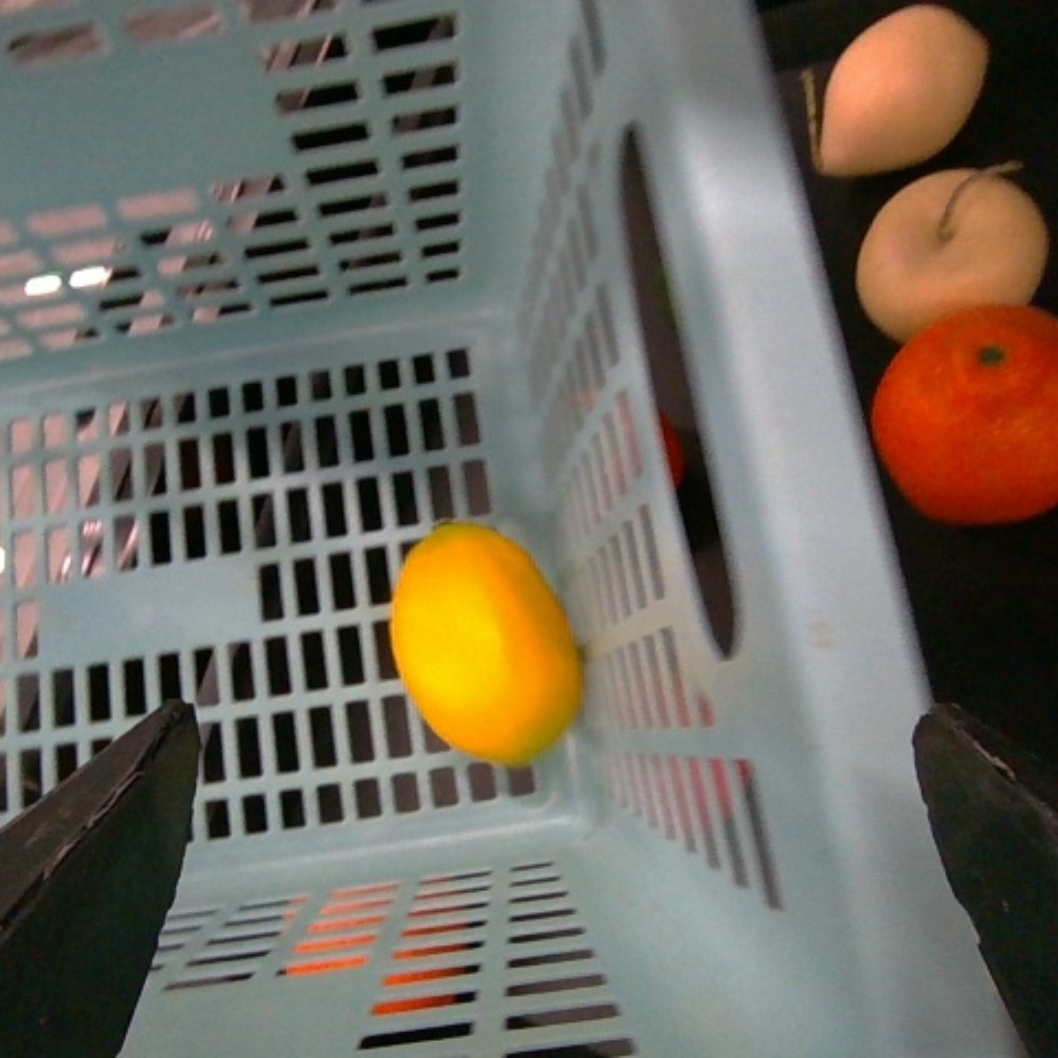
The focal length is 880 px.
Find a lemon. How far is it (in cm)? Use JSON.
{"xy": [483, 640], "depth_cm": 28.2}
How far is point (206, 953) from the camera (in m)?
0.27
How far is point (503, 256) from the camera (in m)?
0.32
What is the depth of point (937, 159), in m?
0.51
